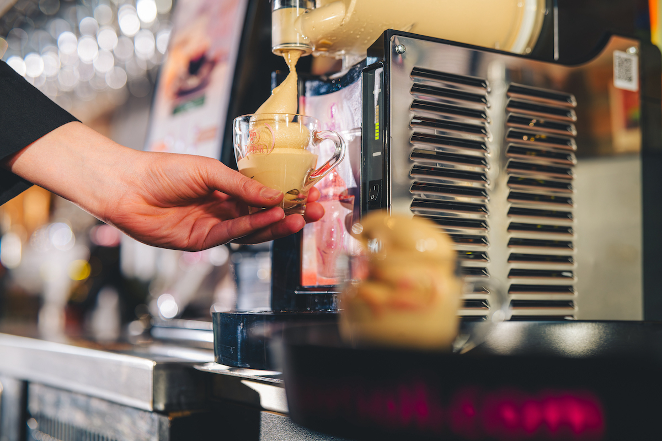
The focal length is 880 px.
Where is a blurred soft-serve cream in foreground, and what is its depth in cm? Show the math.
Pixel: (402, 285)
Edge pixels: (402, 215), (402, 347)
Span in the image = 347 - 215 = 132 px
Actual span ≈ 9.1 cm
Distance = focal length × actual span / span in the image = 880 × 9.1 / 132 = 60.7 cm
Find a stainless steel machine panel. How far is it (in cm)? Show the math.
Pixel: (522, 170)
Edge pixels: (390, 37), (641, 317)
Span in the image = √((641 - 390)² + (317 - 37)²) = 376 px
Actual span ≈ 39.4 cm
Distance = focal length × actual span / span in the image = 880 × 39.4 / 376 = 92.2 cm
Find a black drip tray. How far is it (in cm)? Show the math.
Pixel: (257, 337)
Edge pixels: (214, 347), (336, 315)
Span in the image = √((336 - 214)² + (347 - 315)²) = 126 px
Actual span ≈ 11.9 cm
Distance = focal length × actual span / span in the image = 880 × 11.9 / 126 = 83.1 cm
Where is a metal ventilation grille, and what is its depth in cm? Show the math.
Pixel: (524, 184)
Edge pixels: (457, 75), (548, 317)
Span in the image = √((548 - 457)² + (317 - 75)²) = 259 px
Actual span ≈ 26.8 cm
Distance = focal length × actual span / span in the image = 880 × 26.8 / 259 = 91.1 cm
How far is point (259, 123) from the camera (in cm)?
85.0
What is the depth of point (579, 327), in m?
0.756
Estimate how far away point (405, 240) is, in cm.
61.4
